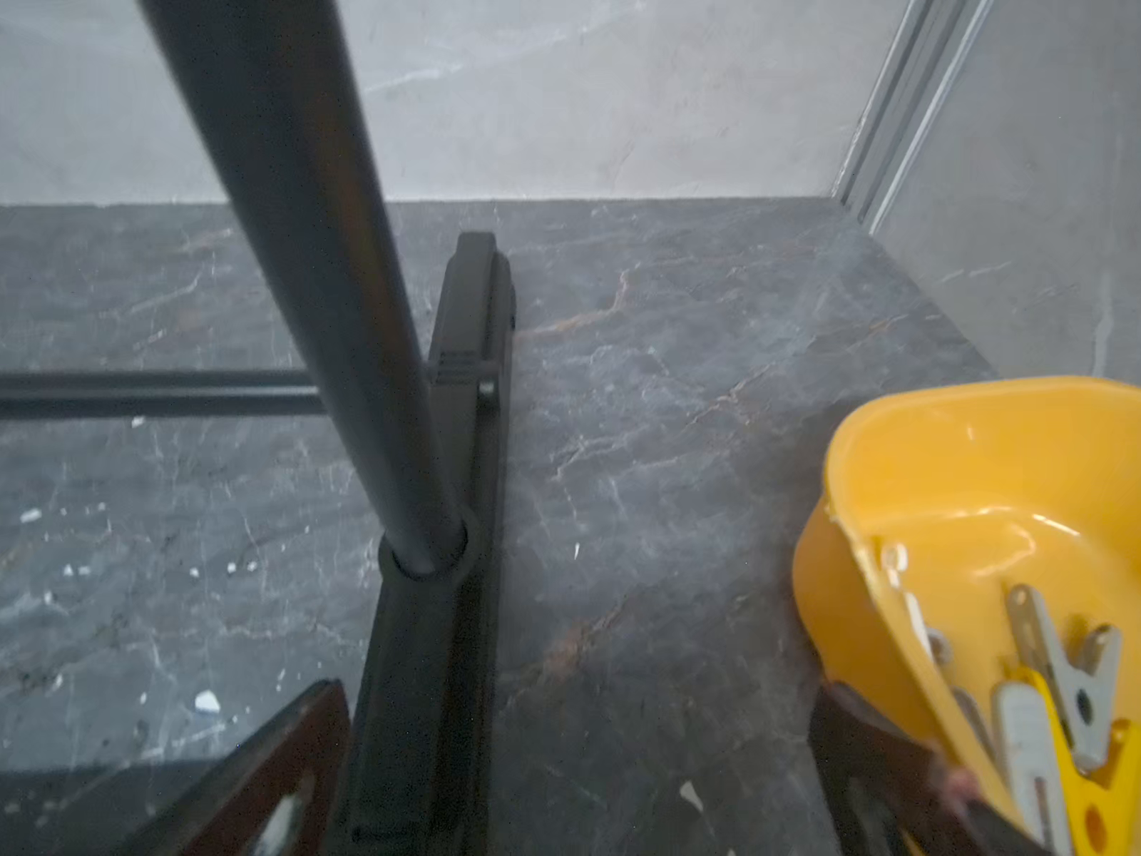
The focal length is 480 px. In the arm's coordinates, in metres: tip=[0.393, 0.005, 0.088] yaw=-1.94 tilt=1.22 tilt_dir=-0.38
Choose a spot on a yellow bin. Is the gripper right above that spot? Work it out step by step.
Yellow bin: at (1070, 486)
Spot straight below the gripper: (578, 779)
Offset right in the image ~ 0.205 m
Offset up in the image ~ 0.096 m
Image right, in the arm's axes = (cos(yaw), sin(yaw)) = (cos(-1.94), sin(-1.94)) = (-0.361, -0.933)
Image up, in the arm's axes = (-sin(yaw), cos(yaw)) = (0.933, -0.361)
Move = offset right * image right + offset up * image up = 0.205 * (-0.361, -0.933) + 0.096 * (0.933, -0.361) = (0.016, -0.226) m
New position = tip + move = (0.393, 0.005) + (0.016, -0.226) = (0.409, -0.221) m
Distance to move = sqrt(0.016**2 + (-0.226)**2) = 0.227 m
Lined up (within 0.02 m)? 0.227 >= 0.02, so no
